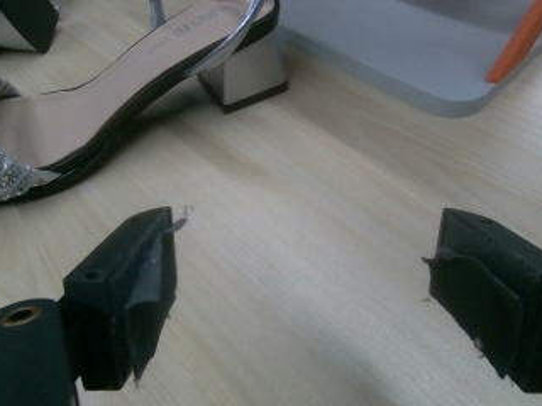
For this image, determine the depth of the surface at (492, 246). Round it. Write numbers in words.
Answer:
Three inches
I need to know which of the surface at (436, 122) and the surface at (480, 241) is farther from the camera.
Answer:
The surface at (436, 122)
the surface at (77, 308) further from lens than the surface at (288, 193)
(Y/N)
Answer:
N
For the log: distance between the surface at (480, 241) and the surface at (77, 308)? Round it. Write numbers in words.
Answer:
Three inches
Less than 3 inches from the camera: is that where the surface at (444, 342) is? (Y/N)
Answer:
N
